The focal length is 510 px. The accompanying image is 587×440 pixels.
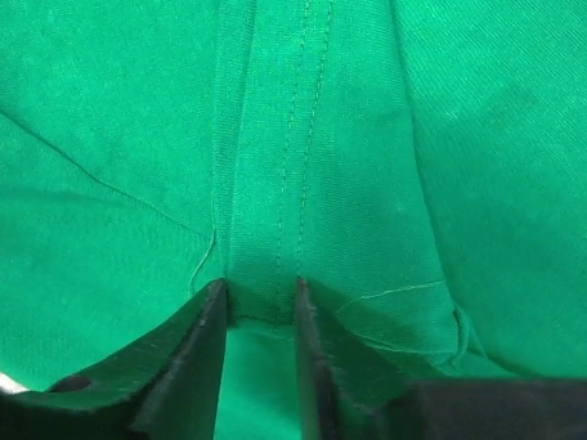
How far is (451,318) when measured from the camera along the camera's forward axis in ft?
0.502

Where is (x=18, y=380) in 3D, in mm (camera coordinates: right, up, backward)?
(-96, -56, -171)

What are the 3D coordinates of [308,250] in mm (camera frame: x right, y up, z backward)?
(4, -9, -150)

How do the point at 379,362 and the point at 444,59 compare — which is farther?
the point at 444,59

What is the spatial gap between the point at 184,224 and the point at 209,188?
0.55 inches

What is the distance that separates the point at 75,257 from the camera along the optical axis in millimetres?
161

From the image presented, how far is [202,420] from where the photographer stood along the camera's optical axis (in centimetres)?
10.5

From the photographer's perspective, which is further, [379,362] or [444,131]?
[444,131]

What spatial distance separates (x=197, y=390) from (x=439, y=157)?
95 mm

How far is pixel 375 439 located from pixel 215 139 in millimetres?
118

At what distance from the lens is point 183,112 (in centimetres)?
15.0

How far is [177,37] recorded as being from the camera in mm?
147

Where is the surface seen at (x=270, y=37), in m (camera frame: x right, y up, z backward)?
(-0.006, 0.051, -0.142)

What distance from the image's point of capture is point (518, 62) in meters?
0.143

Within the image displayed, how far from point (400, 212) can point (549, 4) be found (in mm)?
69

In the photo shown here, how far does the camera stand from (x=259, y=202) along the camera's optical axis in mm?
149

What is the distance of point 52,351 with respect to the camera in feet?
0.552

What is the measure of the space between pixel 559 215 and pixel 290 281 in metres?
0.081

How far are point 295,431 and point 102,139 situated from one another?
11.1cm

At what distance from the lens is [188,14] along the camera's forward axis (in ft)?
0.477
